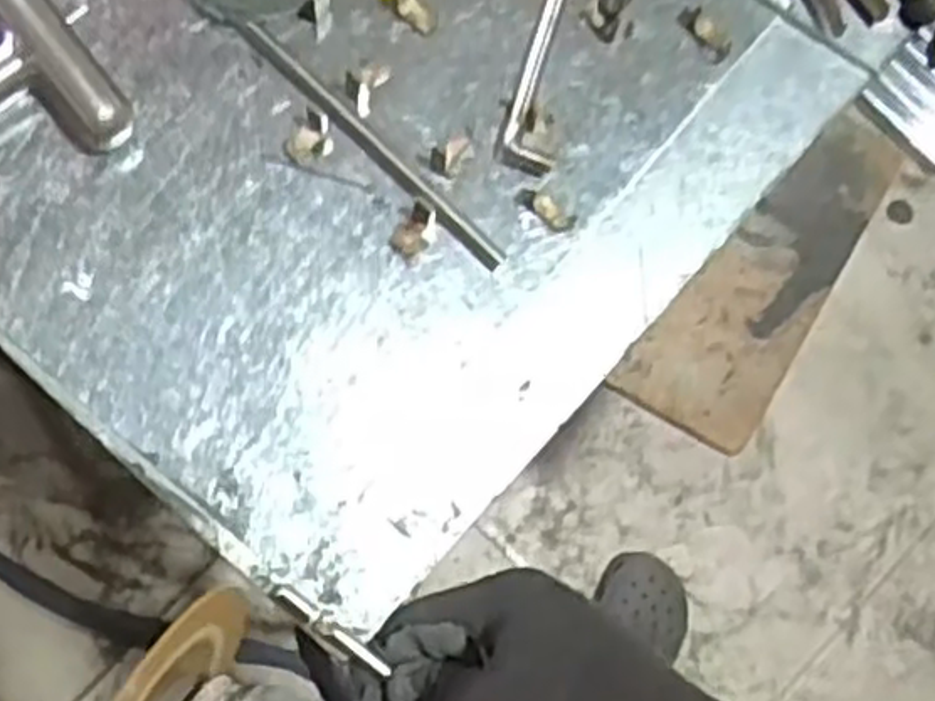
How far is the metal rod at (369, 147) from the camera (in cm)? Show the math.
Edge pixels: (243, 23), (501, 264)
Physical size ≈ 15.0 cm
Size in the image = √((501 - 243)² + (264 - 23)²) = 353 px
Focal length ≈ 1130 px
Distance = focal length × physical size / size in the image = 1130 × 15.0 / 353 = 48.0 cm
